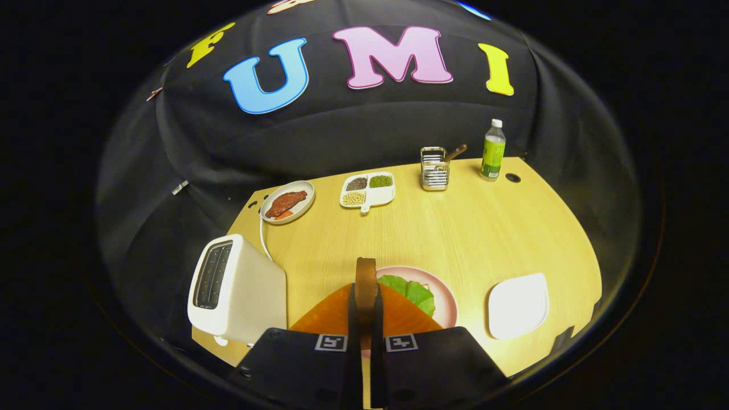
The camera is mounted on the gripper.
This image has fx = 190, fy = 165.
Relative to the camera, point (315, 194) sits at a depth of 586 mm.
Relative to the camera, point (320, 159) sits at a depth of 650 mm.
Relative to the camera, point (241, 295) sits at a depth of 193 mm.
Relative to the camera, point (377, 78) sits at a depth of 424 mm.
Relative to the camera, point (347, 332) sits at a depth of 75 mm.
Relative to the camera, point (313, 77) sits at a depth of 406 mm.
